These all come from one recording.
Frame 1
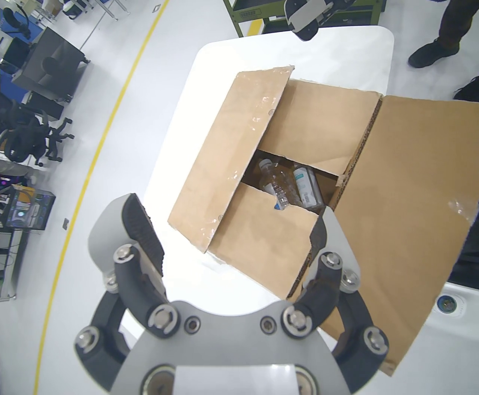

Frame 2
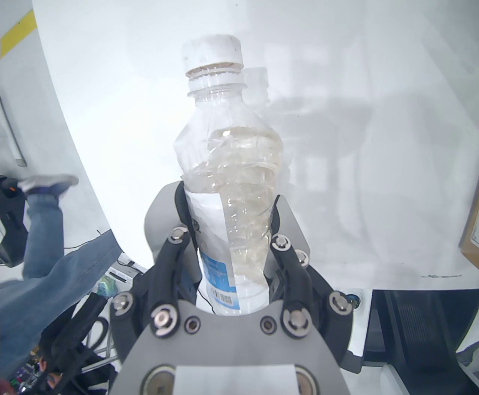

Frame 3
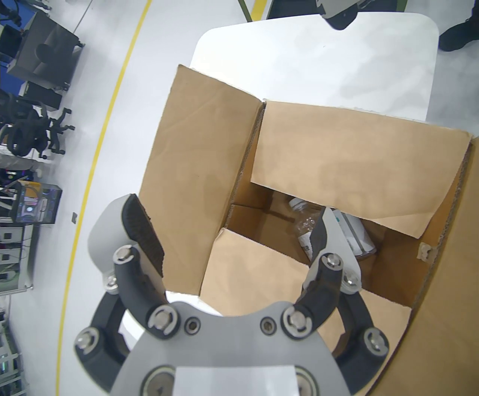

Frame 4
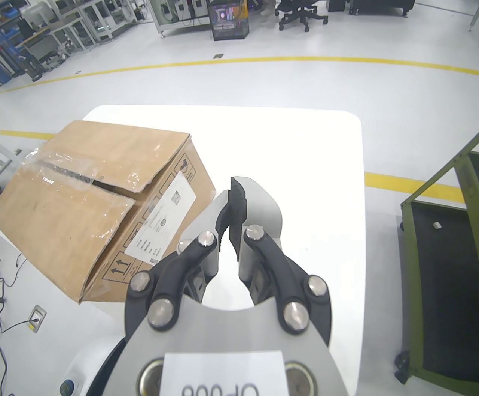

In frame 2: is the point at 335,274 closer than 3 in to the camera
Nope.
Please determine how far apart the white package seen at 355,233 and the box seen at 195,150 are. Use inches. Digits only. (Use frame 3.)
11.2
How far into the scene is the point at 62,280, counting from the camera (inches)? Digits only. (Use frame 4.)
7.2
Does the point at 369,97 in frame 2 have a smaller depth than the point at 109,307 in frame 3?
Nope.
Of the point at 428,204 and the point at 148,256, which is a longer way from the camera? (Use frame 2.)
point at 148,256
